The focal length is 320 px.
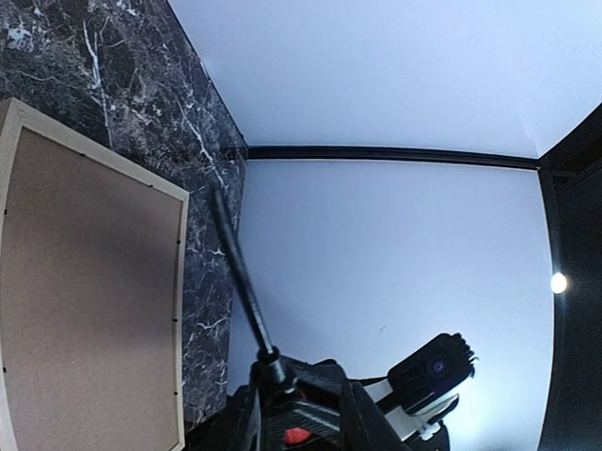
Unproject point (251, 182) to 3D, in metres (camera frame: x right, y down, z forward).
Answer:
(-0.124, -0.134, 0.966)

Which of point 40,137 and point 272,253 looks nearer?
point 40,137

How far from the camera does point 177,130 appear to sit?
497mm

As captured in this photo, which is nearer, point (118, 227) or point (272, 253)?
point (118, 227)

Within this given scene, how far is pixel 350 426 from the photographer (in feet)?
0.252

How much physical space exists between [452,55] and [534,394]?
94.5cm

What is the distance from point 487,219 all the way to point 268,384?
3.068 feet

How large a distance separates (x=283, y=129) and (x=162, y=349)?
2.106ft

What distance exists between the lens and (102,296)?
0.303 meters

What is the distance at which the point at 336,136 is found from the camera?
34.78 inches

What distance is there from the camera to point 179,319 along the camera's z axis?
47.1cm

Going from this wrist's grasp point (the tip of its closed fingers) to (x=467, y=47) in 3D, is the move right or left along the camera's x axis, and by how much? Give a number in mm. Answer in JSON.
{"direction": "right", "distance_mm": 330}

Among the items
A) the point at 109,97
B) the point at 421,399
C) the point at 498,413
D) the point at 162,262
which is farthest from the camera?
the point at 498,413

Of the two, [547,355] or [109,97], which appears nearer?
[109,97]

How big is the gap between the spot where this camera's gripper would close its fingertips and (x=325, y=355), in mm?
774

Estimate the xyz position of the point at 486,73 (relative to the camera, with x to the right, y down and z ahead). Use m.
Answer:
(0.409, -0.323, 0.542)

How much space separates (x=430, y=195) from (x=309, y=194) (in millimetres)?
356

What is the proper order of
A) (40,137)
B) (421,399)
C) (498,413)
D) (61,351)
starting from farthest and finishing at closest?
(498,413) > (61,351) > (40,137) > (421,399)

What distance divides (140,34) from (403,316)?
845 millimetres

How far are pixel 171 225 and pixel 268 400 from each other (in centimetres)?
38.5

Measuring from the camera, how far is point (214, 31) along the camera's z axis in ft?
1.657

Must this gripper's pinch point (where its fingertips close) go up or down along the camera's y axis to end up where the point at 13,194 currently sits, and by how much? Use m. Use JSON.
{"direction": "up", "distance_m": 0.080}

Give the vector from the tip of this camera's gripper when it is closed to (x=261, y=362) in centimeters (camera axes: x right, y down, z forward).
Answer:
(-1.4, -0.3, 2.2)

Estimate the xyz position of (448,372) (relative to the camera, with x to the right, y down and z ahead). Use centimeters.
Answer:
(9.2, 8.7, 16.3)

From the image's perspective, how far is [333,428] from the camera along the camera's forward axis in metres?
0.133

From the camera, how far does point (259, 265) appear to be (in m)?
0.894

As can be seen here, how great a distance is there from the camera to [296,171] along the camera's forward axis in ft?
3.146
